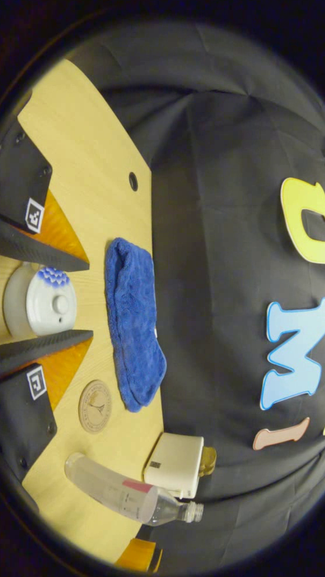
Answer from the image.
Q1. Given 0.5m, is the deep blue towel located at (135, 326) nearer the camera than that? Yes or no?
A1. Yes.

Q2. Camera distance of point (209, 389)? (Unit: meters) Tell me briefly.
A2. I'd estimate 0.528m.

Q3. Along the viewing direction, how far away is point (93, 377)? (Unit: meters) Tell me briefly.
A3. Depth: 0.262m.

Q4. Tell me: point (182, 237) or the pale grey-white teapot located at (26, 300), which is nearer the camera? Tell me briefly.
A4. The pale grey-white teapot located at (26, 300) is in front.

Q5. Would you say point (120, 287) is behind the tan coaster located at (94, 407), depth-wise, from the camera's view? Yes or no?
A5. Yes.

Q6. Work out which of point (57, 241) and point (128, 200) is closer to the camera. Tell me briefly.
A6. Point (57, 241) is closer to the camera.

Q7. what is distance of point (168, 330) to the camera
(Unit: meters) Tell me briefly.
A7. Estimated at 0.576m.

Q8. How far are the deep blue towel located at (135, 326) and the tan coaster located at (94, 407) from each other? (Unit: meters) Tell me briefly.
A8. Roughly 0.190m in a straight line.

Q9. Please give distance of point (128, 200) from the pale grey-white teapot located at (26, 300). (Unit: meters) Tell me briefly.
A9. ~0.404m

